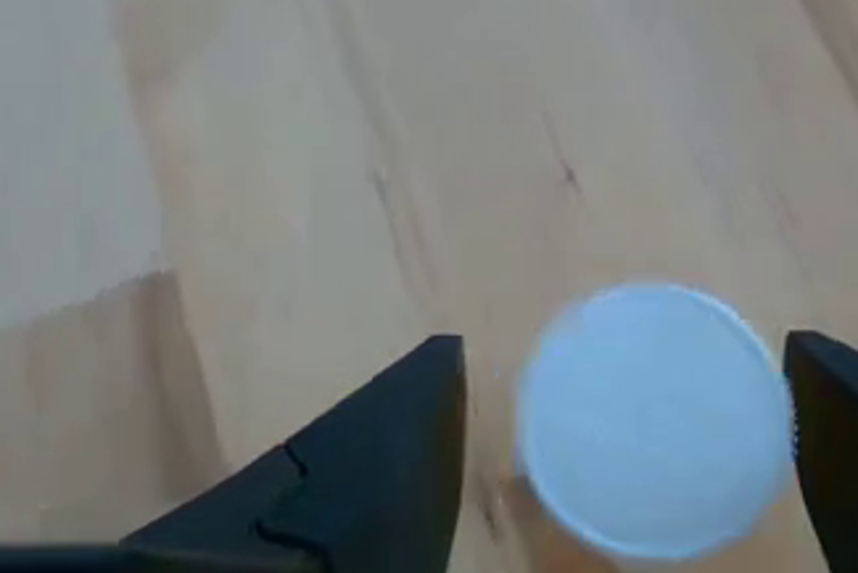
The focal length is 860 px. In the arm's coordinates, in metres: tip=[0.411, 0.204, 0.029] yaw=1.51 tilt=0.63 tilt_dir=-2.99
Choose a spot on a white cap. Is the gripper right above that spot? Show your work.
White cap: pixel (656, 407)
Where the gripper would land: (641, 365)
Error right in the image ~ 0.002 m
Error up in the image ~ -0.006 m
Image right, in the arm's axes = (cos(yaw), sin(yaw)) = (cos(1.51), sin(1.51)) = (0.061, 0.998)
Image up, in the arm's axes = (-sin(yaw), cos(yaw)) = (-0.998, 0.061)
Move = error right * image right + error up * image up = 0.002 * (0.061, 0.998) + (-0.006) * (-0.998, 0.061) = (0.006, 0.002) m
New position = tip + move = (0.411, 0.204) + (0.006, 0.002) = (0.417, 0.206) m
Distance to move = sqrt(0.006**2 + 0.002**2) = 0.006 m
Lined up (within 0.02 m)? 0.006 < 0.02, so yes
